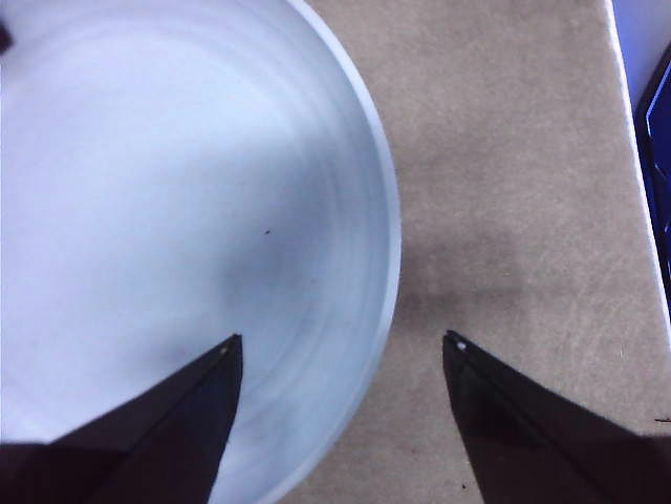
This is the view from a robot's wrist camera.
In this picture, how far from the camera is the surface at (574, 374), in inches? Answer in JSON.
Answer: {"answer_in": 10.2}
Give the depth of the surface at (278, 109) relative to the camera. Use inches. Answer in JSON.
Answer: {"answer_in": 7.8}
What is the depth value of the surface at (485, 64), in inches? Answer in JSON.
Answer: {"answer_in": 10.7}
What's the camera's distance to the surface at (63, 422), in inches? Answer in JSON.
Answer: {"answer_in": 7.6}
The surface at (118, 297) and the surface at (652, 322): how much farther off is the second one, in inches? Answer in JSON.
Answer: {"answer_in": 1.6}
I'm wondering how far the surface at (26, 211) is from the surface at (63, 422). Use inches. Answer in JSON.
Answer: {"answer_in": 3.4}
